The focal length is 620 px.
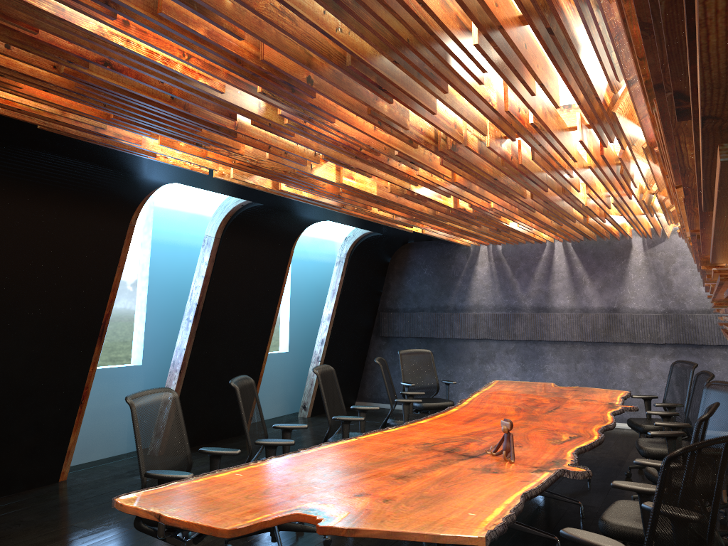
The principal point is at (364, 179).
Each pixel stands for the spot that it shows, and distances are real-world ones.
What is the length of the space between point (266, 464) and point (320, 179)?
2.58 meters

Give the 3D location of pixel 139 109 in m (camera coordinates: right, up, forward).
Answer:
(-1.33, 0.42, 3.71)

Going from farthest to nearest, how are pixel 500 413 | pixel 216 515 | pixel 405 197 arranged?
pixel 405 197 → pixel 500 413 → pixel 216 515

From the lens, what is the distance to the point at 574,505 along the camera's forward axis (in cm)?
573

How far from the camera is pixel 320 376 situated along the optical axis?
19.6 feet

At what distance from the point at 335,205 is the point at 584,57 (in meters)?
4.39

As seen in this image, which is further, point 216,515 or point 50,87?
point 50,87

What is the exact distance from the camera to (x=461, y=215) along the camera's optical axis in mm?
7757

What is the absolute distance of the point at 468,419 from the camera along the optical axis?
553 centimetres

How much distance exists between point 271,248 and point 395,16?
665 centimetres

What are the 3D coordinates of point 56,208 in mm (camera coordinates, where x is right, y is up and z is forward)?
(-2903, -276, 5887)

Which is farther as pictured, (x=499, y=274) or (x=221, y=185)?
(x=499, y=274)

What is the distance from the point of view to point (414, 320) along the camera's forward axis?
38.1 ft

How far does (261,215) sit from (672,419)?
17.3 feet

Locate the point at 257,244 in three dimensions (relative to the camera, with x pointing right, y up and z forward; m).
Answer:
(-1.46, -0.89, 8.53)

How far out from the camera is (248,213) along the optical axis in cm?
798

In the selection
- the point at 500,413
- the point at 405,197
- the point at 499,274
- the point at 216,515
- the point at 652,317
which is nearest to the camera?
the point at 216,515

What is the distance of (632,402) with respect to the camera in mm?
9687

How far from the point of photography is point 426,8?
248cm

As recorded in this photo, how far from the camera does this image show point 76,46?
9.69 feet

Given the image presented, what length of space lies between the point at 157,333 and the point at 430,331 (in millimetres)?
5067

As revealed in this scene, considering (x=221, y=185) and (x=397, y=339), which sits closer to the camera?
(x=221, y=185)

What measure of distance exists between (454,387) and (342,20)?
9.67 meters
